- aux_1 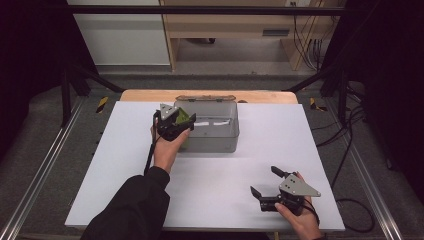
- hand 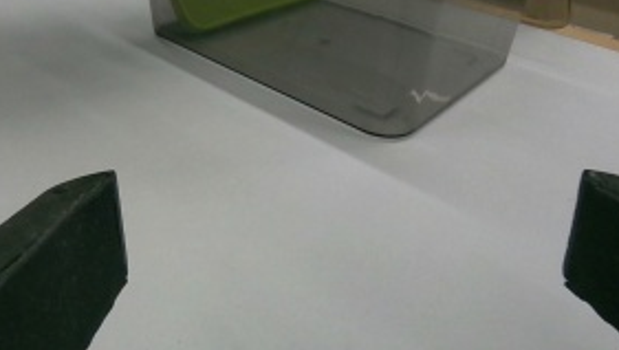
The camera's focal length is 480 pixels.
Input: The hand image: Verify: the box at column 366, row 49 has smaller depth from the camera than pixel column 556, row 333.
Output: No.
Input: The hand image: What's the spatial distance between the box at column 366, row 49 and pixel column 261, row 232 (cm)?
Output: 11 centimetres.
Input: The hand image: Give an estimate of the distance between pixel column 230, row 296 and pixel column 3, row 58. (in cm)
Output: 26 centimetres.
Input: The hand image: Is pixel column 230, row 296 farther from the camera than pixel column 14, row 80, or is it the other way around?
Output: Pixel column 14, row 80.
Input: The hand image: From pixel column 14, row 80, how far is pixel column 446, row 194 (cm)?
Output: 27 centimetres.
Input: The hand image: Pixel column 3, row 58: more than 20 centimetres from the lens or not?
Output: Yes.
